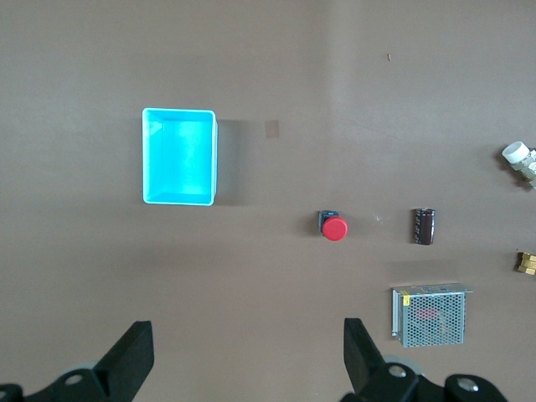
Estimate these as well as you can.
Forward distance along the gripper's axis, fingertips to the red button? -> That'd be 0.341 metres.
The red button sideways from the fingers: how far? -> Best guess: 0.111 metres to the right.
